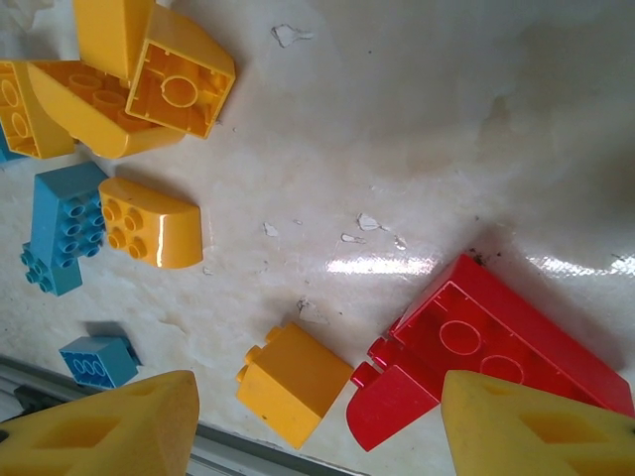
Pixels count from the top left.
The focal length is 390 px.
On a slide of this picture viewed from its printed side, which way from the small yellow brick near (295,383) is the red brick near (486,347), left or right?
right
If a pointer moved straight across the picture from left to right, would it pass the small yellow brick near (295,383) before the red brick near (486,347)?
yes
